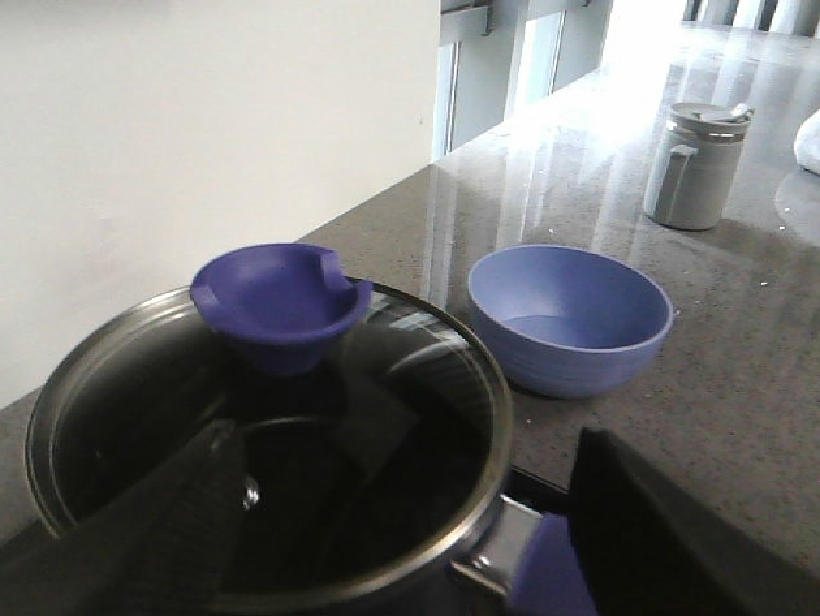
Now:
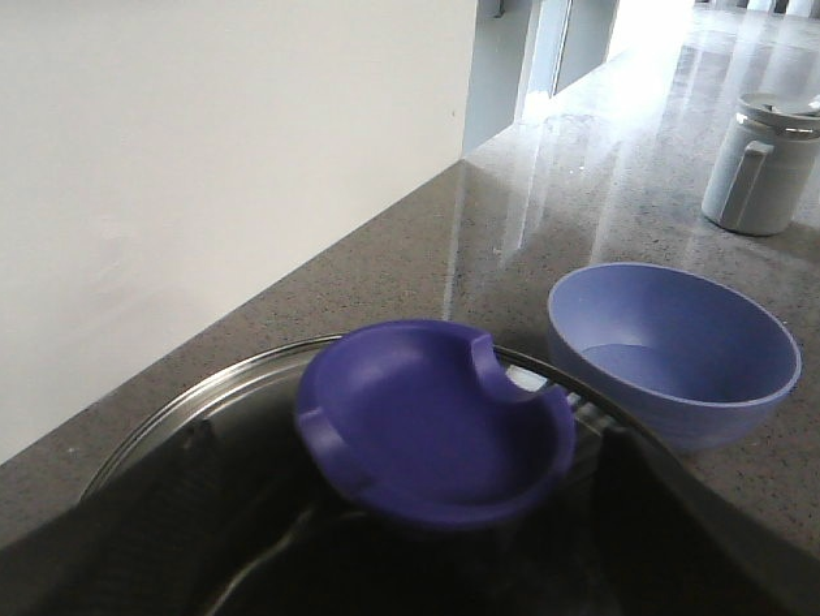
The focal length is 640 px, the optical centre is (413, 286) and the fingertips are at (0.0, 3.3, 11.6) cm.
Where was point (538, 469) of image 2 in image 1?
[340, 318]
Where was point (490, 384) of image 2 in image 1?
[330, 281]
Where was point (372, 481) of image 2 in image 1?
[230, 318]
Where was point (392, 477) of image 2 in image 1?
[244, 318]
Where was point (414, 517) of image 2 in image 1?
[247, 331]
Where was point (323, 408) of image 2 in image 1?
[209, 286]
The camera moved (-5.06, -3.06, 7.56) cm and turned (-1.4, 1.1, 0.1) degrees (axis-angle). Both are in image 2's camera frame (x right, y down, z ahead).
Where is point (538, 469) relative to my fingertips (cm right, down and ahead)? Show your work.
In image 1: (340, 318)
Lens distortion: small
Without the rotation = (340, 318) rotated by (1.4, -1.1, -0.1) degrees = (328, 303)
Parallax in x = 328 - 538 = -210 px
Pixels from centre = 328 - 413 = -85 px
Depth = (focal length · move right - pixels from centre · move ahead) / parallax = (640 · (-5.06) - (-85) · 7.56) / (-210) = (-3238.4 - (-642.6)) / (-210) = -2595.8 / (-210) = 12.4 cm
Right of the camera = (x - centre x) · depth / focal length = (538 - 413) · 12.4 / 640 = 2.4 cm
Down from the camera = (y - centre y) · depth / focal length = (469 - 286) · 12.4 / 640 = 3.5 cm
Offset = (right, down, depth) - fingertips = (2.4, 3.5, 12.4) - (0.0, 3.3, 11.6) = (2.4, 0.2, 0.8) cm
Between the fingers? maybe
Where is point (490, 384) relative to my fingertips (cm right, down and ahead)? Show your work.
In image 1: (330, 281)
Lens distortion: small
Without the rotation = (330, 281) rotated by (1.4, -1.1, -0.1) degrees = (317, 265)
Parallax in x = 317 - 490 = -173 px
Pixels from centre = 317 - 413 = -96 px
Depth = (focal length · move right - pixels from centre · move ahead) / parallax = (640 · (-5.06) - (-96) · 7.56) / (-173) = (-3238.4 - (-725.76)) / (-173) = -2512.64 / (-173) = 14.5 cm
Right of the camera = (x - centre x) · depth / focal length = (490 - 413) · 14.5 / 640 = 1.7 cm
Down from the camera = (y - centre y) · depth / focal length = (384 - 286) · 14.5 / 640 = 2.2 cm
Offset = (right, down, depth) - fingertips = (1.7, 2.2, 14.5) - (0.0, 3.3, 11.6) = (1.7, -1.1, 2.9) cm
Between the fingers? no
